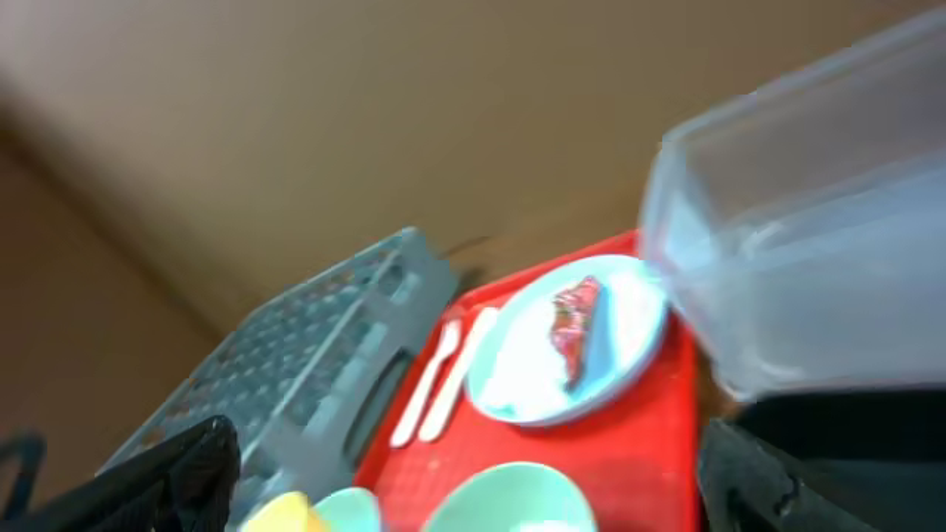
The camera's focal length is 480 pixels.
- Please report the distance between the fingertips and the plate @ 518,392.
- 31.2 centimetres
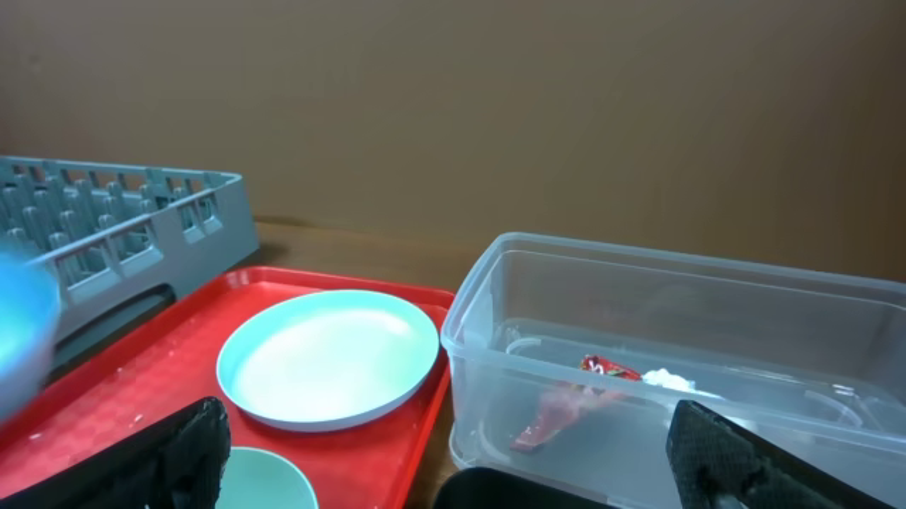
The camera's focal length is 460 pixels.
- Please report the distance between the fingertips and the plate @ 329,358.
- 33.0 centimetres
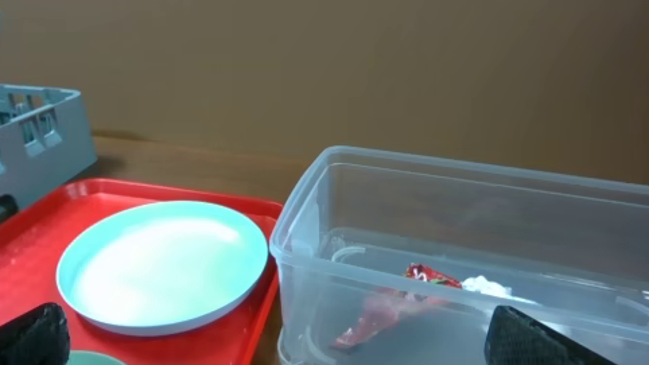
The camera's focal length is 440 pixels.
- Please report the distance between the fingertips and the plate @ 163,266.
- 33.0 centimetres
